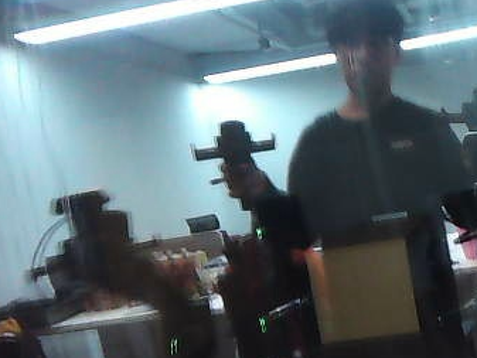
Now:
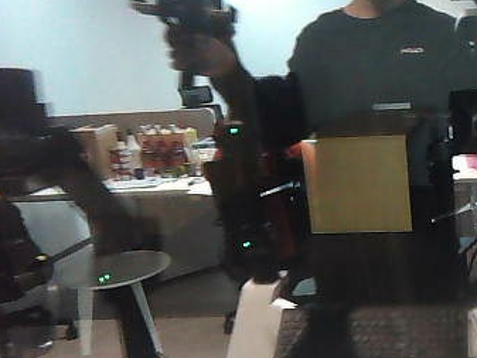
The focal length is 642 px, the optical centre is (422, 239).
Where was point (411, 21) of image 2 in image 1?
[399, 117]
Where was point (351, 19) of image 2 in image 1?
[343, 121]
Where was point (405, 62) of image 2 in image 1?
[396, 158]
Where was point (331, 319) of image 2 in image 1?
out of view
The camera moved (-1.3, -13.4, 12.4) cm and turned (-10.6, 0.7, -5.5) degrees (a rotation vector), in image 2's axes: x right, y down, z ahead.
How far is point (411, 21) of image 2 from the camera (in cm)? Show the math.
Same point in image 1: (399, 117)
Lens distortion: small
Without the rotation = (399, 117) rotated by (10.6, -0.7, 5.5) degrees = (408, -14)
Disparity in y = -14 - 21 = -35 px
Pixels from centre = -14 - 239 = -253 px
Depth = (focal length · move down - pixels from centre · move ahead) / disparity = (642 · (-13.4) - (-253) · 12.4) / (-35) = (-8602.8 - (-3137.2)) / (-35) = -5465.6 / (-35) = 156.2 cm
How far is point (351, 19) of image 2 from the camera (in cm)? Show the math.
Same point in image 1: (343, 121)
Lens distortion: small
Without the rotation = (343, 121) rotated by (10.6, -0.7, 5.5) degrees = (349, -16)
Disparity in y = -16 - 19 = -35 px
Pixels from centre = -16 - 239 = -255 px
Depth = (focal length · move down - pixels from centre · move ahead) / disparity = (642 · (-13.4) - (-255) · 12.4) / (-35) = (-8602.8 - (-3162)) / (-35) = -5440.8 / (-35) = 155.5 cm
